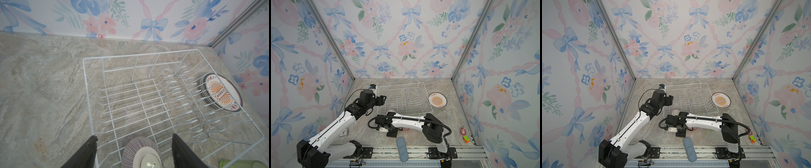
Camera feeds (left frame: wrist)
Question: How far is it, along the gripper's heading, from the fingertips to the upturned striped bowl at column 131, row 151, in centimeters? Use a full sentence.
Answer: In the pointing direction, the distance still to close between the jaws and the upturned striped bowl at column 131, row 151 is 7.9 centimeters.

